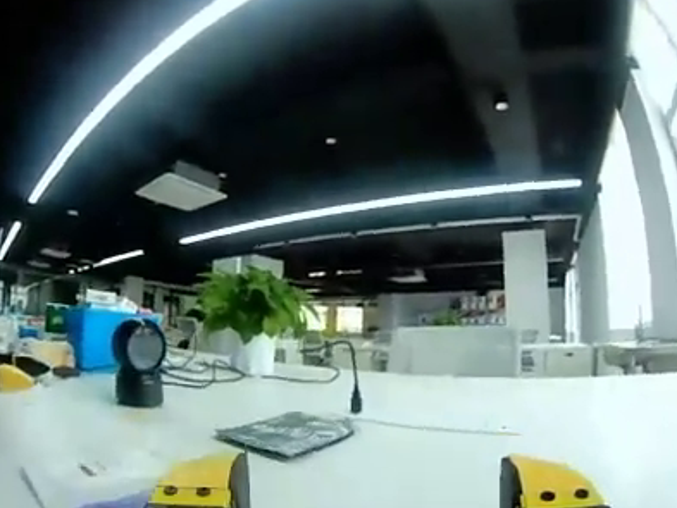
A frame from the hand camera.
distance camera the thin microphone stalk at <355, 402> 21 inches
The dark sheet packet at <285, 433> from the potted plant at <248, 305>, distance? 24 inches
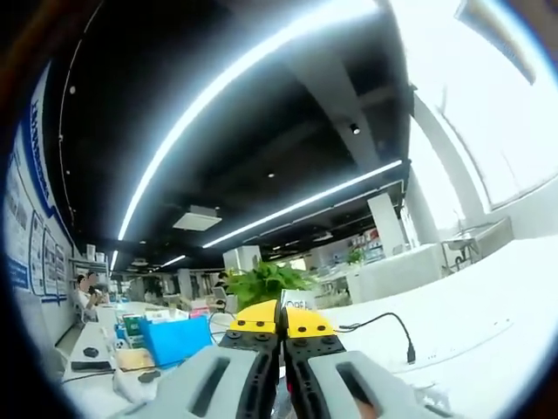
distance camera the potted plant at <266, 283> 26 inches
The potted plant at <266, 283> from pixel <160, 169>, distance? 107 inches
